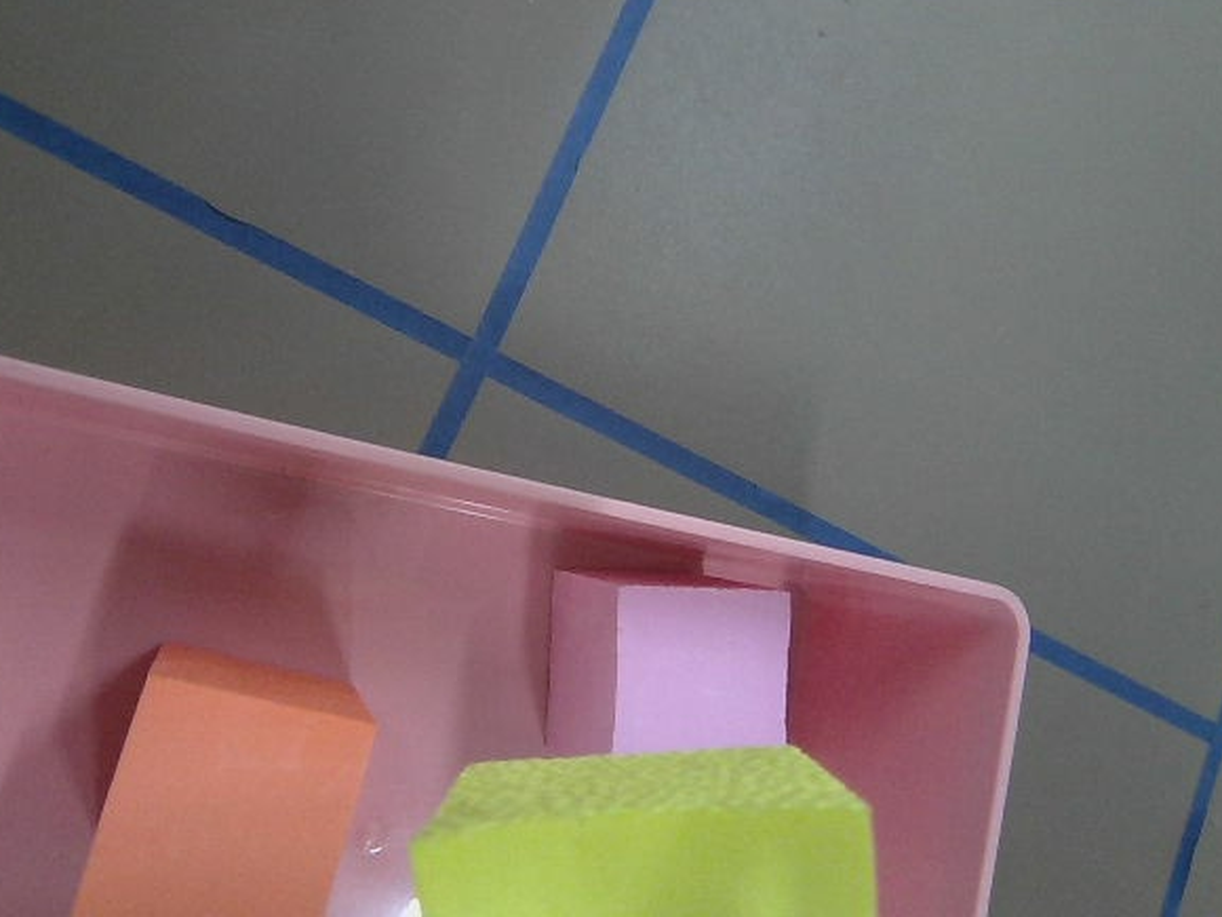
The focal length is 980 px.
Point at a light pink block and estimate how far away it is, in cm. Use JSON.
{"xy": [666, 662], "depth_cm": 29.5}
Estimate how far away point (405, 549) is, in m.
0.332
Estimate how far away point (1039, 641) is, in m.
0.426
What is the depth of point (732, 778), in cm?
12.6
